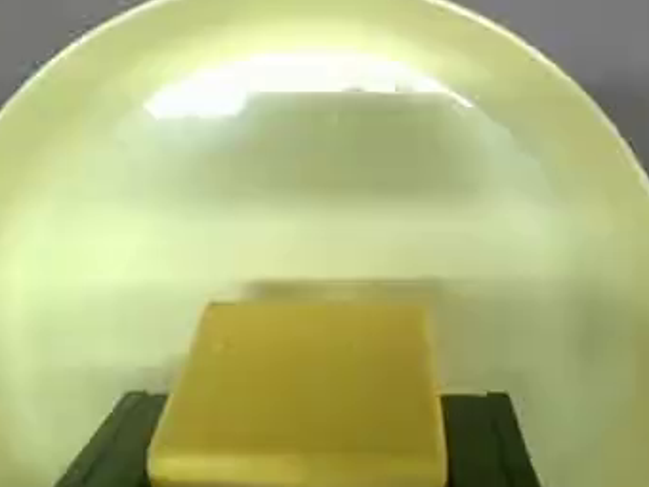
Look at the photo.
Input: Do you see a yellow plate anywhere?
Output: yes
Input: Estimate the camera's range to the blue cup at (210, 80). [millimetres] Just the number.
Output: not in view
